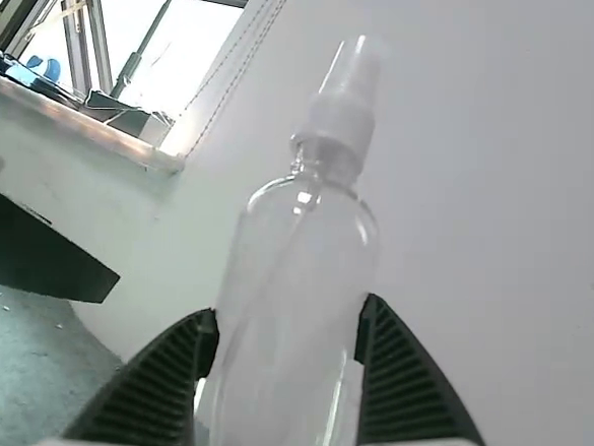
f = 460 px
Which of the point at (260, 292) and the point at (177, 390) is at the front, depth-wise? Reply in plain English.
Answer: Should be the point at (177, 390).
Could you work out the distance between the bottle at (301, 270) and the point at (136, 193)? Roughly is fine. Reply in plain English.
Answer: Approximately 0.64 metres.
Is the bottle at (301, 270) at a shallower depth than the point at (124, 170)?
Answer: yep
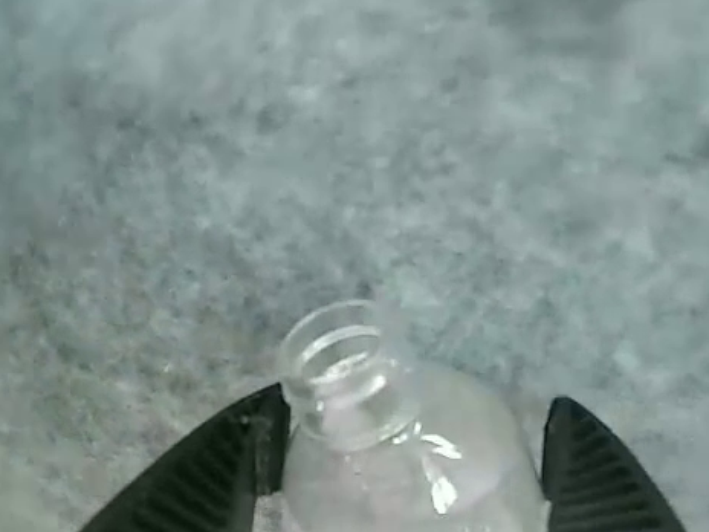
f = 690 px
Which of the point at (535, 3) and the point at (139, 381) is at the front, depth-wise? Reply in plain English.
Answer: Should be the point at (535, 3).
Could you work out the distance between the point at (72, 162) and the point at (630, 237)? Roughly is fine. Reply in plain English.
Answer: Approximately 0.09 metres.
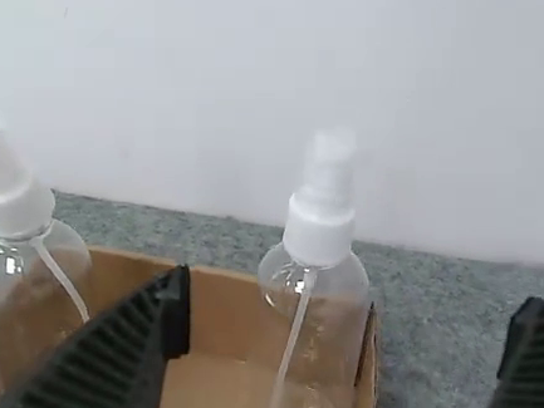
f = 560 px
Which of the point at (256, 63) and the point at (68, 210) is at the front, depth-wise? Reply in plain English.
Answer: Should be the point at (256, 63).
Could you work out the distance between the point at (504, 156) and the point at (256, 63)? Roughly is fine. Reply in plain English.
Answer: Approximately 0.20 metres.
